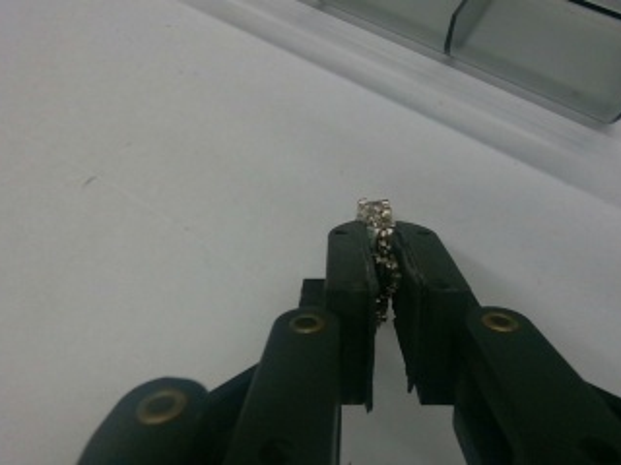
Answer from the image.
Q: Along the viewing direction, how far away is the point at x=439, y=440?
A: Roughly 11.2 cm from the viewpoint.
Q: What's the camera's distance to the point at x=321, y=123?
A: Roughly 15.4 cm.
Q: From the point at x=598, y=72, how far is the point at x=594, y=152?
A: About 3.0 cm, straight-line.
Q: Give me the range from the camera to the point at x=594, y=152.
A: Roughly 13.9 cm from the viewpoint.
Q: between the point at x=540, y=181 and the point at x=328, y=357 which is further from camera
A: The point at x=540, y=181 is deeper.
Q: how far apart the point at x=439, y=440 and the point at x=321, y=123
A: Looks like 11.0 cm.
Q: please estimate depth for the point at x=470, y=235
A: It's roughly 13.3 cm from the lens.
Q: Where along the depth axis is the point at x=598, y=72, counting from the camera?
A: 12.0 cm or so.
